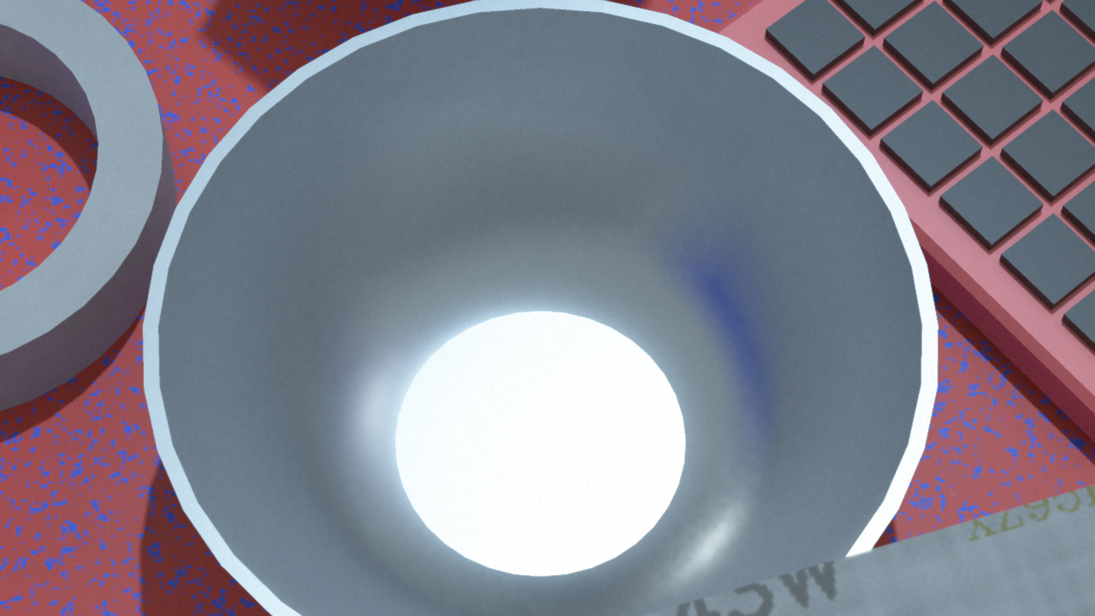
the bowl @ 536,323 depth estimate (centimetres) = 54.3
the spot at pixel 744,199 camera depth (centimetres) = 52.9
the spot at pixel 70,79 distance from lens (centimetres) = 55.5
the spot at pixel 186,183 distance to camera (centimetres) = 56.4
